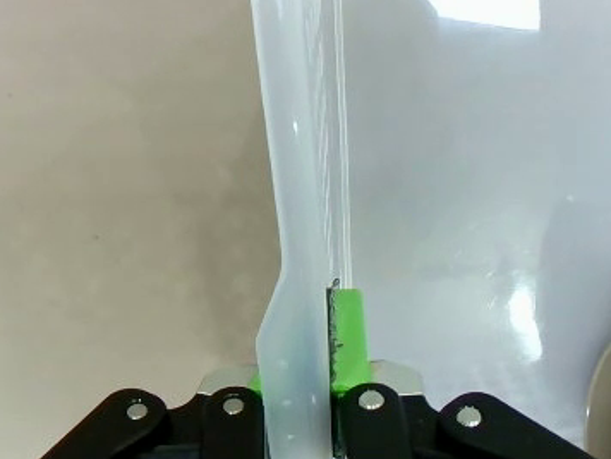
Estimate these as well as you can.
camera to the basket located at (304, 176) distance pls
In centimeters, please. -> Around 14.0 cm.
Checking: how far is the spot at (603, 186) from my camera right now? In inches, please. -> 7.0 in from the camera.
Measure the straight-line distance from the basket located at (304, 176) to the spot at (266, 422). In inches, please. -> Around 2.2 in, point to point.
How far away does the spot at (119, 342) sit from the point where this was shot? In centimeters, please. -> The camera is 21.5 cm from the spot at (119, 342).
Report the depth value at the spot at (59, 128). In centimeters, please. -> That's 17.7 cm.
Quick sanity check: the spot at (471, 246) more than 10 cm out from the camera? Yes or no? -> Yes
